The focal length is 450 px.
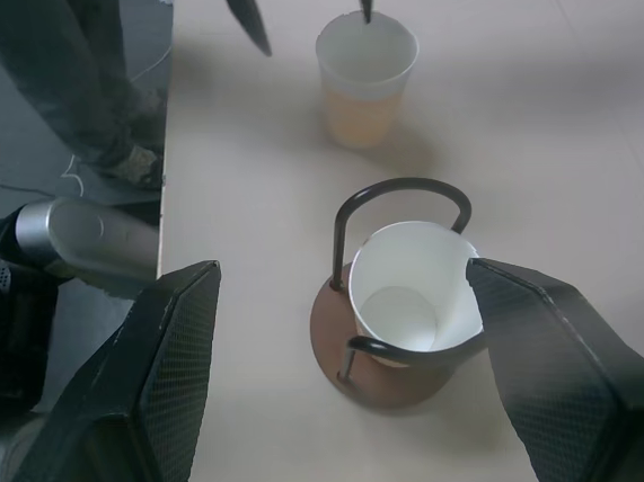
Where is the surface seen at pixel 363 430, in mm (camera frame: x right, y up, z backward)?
(25, -116, -277)

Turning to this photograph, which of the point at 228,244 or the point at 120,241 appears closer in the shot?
the point at 228,244

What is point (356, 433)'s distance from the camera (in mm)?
277

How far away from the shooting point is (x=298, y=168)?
0.361 metres

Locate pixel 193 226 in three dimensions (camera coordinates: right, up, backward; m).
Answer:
(-0.099, 0.011, -0.341)

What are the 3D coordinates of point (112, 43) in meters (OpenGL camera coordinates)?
(-0.405, 0.382, -0.838)

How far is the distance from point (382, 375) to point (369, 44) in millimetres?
230

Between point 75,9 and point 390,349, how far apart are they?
83.1 centimetres

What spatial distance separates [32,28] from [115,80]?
24.6cm

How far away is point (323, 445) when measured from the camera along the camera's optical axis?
0.274 metres

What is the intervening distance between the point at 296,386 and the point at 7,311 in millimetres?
279

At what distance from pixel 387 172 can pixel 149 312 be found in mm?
303

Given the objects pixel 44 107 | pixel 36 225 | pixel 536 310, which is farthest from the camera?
pixel 44 107

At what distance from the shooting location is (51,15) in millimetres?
647

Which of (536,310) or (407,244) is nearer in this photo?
(536,310)

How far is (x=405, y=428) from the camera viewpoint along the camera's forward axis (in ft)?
0.910

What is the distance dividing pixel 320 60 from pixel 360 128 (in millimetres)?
64

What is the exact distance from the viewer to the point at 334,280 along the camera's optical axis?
0.987ft

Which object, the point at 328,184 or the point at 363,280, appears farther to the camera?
the point at 328,184

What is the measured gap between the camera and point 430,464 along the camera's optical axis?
26.9 cm

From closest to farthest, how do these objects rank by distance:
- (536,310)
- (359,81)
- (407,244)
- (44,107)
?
(536,310), (407,244), (359,81), (44,107)

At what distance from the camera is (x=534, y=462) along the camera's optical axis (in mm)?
78

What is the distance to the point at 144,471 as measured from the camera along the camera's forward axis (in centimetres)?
6.1
